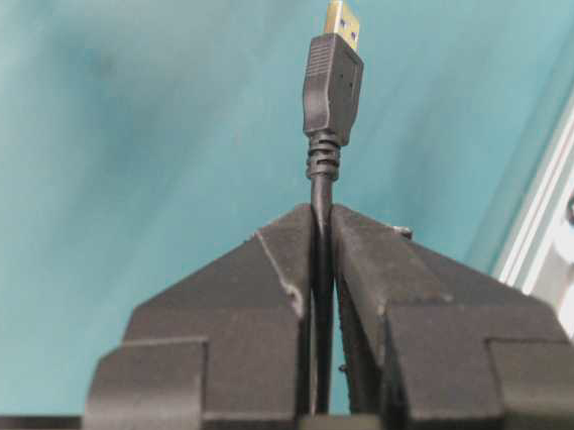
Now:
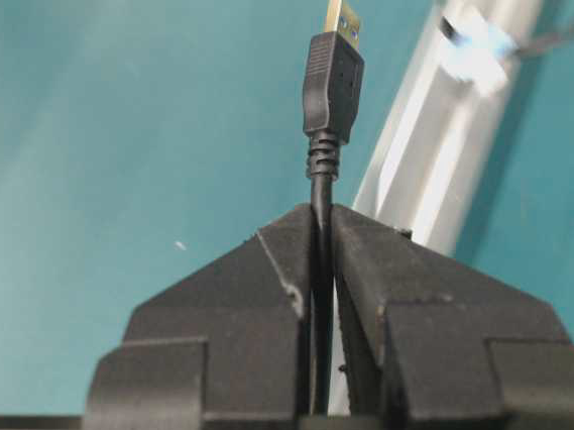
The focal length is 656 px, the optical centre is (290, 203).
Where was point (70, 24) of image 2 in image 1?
[177, 158]
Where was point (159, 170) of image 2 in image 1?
hidden
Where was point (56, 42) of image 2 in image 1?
[162, 176]
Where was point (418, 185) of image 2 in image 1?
hidden
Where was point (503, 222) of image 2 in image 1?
out of view
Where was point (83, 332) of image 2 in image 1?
out of view
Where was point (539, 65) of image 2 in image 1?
out of view
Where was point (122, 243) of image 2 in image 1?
hidden
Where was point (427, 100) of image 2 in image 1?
[541, 284]
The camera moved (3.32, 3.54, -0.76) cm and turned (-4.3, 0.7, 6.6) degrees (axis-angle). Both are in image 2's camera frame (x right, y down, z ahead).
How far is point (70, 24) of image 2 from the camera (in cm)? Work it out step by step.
In image 1: (177, 158)
Lens distortion: small
Corrected for the turn = (177, 158) rotated by (4.3, -0.7, -6.6) degrees = (161, 122)
Parallax in y = 122 - 24 = 98 px
Pixels from centre = 122 - 203 = -81 px
Depth = (focal length * move down - pixels from centre * move ahead) / parallax = (656 * 3.54 - (-81) * (-0.76)) / 98 = (2322.24 - 61.56) / 98 = 2260.68 / 98 = 23.1 cm
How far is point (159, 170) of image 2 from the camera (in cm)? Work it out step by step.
In image 1: hidden, so can't triangulate
Depth ~ 22.4 cm
